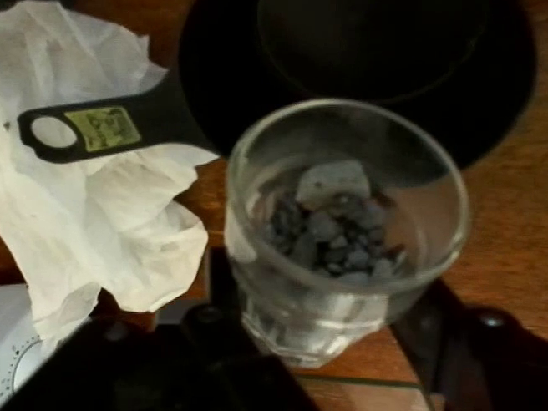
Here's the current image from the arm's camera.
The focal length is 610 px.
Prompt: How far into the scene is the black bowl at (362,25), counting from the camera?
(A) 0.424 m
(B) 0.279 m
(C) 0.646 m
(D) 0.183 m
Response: (D) 0.183 m

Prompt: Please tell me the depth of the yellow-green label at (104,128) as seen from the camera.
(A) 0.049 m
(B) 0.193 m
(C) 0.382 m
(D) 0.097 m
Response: (B) 0.193 m

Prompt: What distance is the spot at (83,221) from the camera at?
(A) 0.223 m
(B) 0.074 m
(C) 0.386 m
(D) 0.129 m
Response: (A) 0.223 m

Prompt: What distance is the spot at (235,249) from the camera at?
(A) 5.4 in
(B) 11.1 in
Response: (A) 5.4 in

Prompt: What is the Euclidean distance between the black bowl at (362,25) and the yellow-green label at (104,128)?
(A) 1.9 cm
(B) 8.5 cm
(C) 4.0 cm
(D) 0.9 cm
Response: (B) 8.5 cm

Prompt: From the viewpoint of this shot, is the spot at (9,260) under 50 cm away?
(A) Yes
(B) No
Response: (A) Yes

